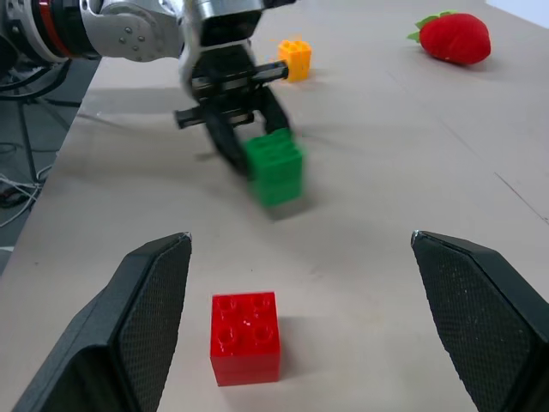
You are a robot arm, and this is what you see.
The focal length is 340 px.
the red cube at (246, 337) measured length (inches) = 1.7
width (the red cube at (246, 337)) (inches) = 1.2
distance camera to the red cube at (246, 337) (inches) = 5.8
